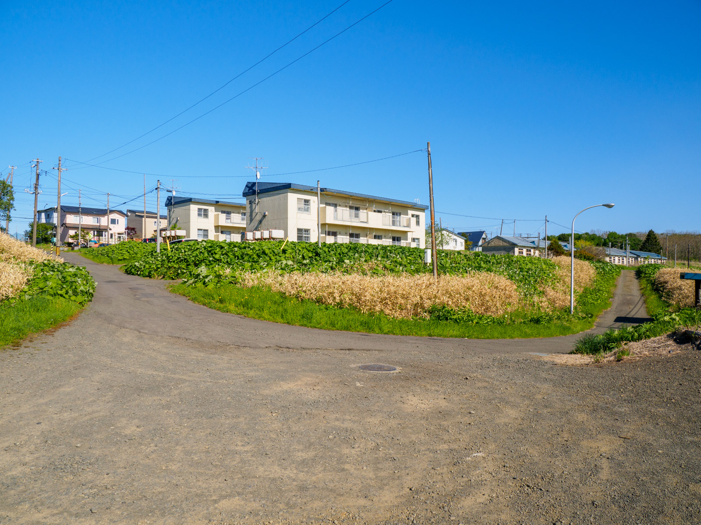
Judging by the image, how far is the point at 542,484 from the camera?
12.0ft

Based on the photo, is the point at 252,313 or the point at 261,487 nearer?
the point at 261,487

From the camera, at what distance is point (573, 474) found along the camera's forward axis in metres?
3.81

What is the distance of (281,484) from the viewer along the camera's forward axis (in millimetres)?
3654

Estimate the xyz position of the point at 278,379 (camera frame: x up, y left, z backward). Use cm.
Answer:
(-182, 111, -688)

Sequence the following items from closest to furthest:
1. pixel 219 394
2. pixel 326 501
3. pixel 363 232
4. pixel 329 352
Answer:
pixel 326 501 → pixel 219 394 → pixel 329 352 → pixel 363 232

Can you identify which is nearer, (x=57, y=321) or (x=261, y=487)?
(x=261, y=487)

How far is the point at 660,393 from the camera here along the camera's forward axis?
575cm

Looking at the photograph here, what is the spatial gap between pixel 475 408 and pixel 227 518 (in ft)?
11.2

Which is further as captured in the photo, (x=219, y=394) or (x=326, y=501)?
(x=219, y=394)

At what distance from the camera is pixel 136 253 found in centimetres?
3506

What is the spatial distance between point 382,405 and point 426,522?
99.9 inches

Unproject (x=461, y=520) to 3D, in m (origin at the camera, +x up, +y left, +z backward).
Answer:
(-1.86, -0.80, -3.19)

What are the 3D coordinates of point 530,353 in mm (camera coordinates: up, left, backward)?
(-2060, -4066, -9984)

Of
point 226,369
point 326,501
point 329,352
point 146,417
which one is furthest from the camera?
point 329,352

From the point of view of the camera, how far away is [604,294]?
40562mm

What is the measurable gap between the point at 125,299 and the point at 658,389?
15.9 metres

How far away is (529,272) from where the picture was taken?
3709 centimetres

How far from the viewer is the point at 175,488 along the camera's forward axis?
3.55 m

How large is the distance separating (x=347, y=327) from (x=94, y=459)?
9.91 metres

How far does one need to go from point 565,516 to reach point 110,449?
4007 mm

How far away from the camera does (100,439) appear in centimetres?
448

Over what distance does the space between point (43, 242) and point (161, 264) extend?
53.9 metres
